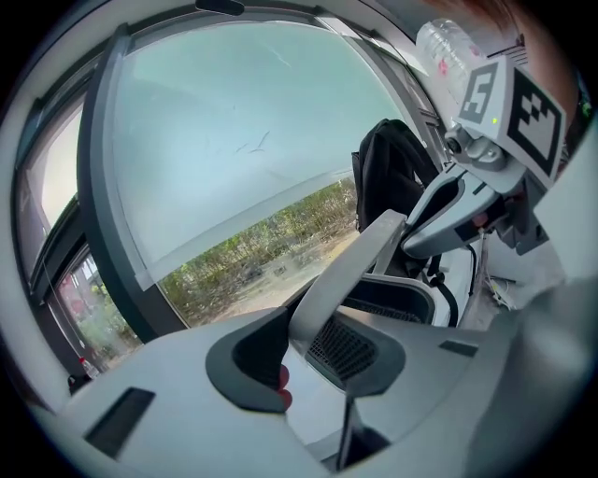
Give me the depth of the spot at (180, 159).
Answer: about 308 millimeters
Give me the depth of the spot at (325, 170).
Answer: about 471 millimeters
Give me the depth of the spot at (334, 139).
Answer: about 482 millimeters
Give me the depth of the spot at (219, 203).
Answer: about 359 millimeters
Give me the depth of the spot at (203, 188).
Answer: about 340 millimeters
Give me the depth of the spot at (333, 269).
Answer: about 93 millimeters
So how far is the spot at (334, 139) from the spot at (225, 193)?
Answer: about 446 millimeters
How far does the spot at (225, 193) lie from the point of view of this shot?
Answer: about 364 millimeters
